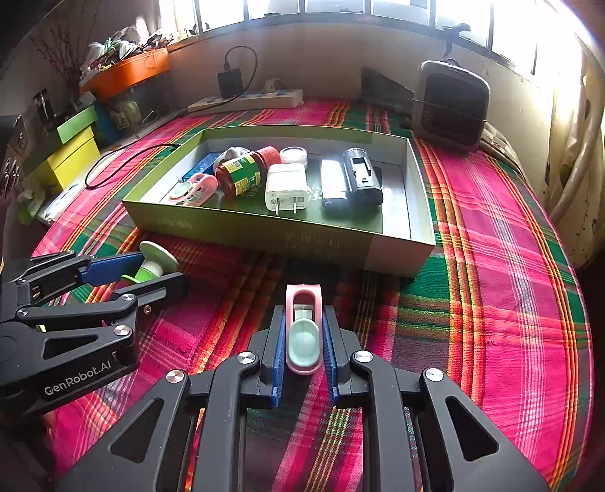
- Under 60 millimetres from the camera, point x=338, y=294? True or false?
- false
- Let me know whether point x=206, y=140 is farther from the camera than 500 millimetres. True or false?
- false
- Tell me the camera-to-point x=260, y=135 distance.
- 239 millimetres
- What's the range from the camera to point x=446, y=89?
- 214 millimetres
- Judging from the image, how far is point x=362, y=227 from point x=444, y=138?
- 248 millimetres
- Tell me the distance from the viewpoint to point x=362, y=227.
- 172 millimetres
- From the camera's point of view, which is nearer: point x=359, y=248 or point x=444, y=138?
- point x=359, y=248
